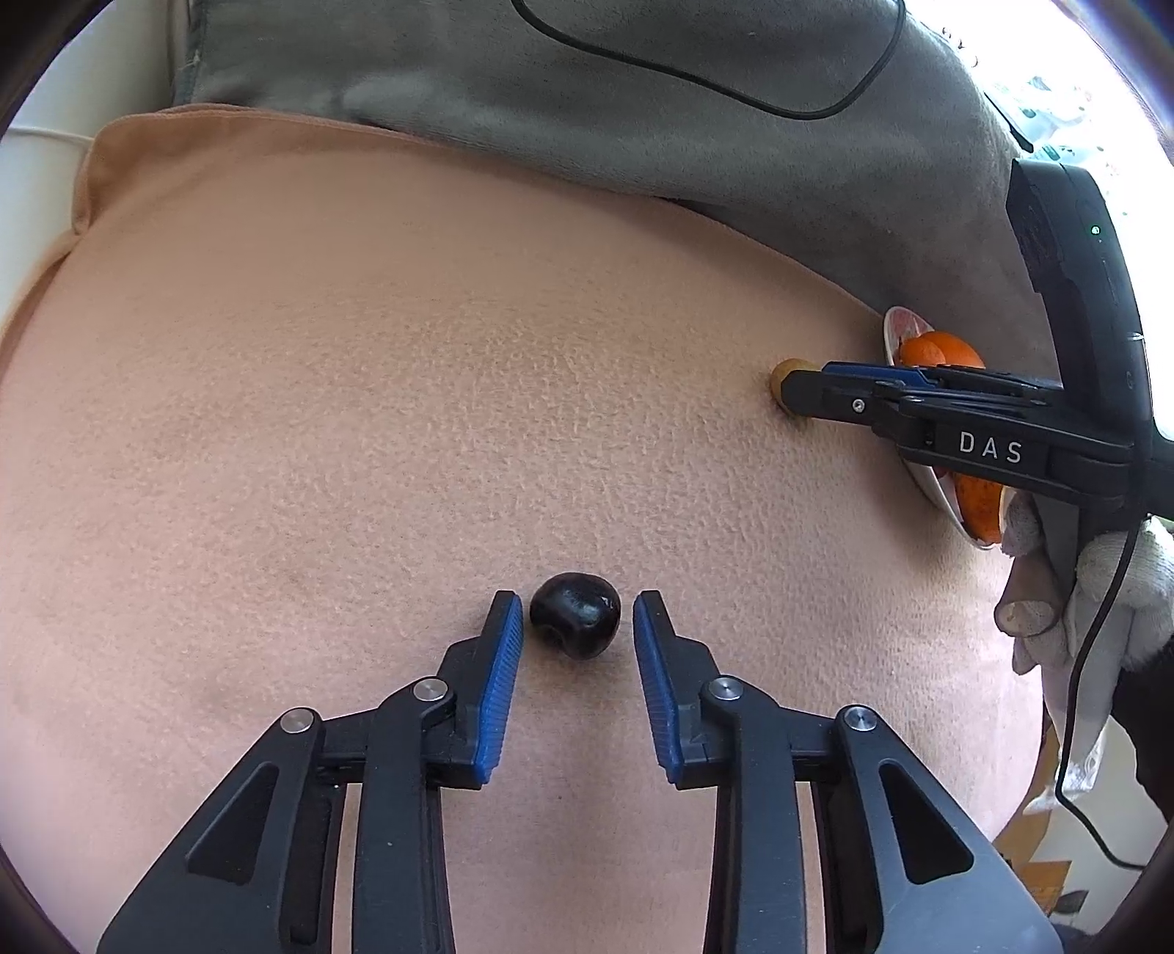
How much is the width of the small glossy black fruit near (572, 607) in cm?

Roughly 2.4 centimeters.

